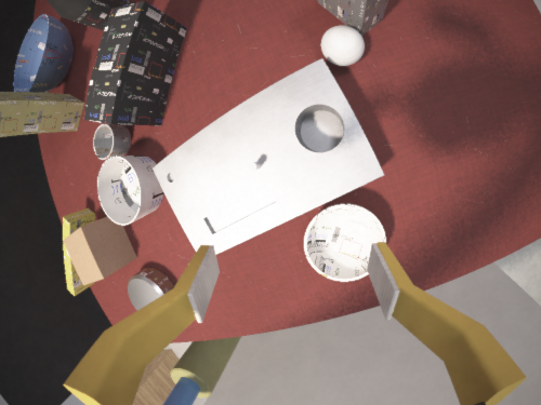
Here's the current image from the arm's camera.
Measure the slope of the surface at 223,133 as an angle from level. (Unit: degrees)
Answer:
0
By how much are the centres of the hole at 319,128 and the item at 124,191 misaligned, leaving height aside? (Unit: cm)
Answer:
25.0
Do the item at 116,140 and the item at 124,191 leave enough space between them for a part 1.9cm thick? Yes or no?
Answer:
No
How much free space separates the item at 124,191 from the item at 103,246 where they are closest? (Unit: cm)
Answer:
3.2
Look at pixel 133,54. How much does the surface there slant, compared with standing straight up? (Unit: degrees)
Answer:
0
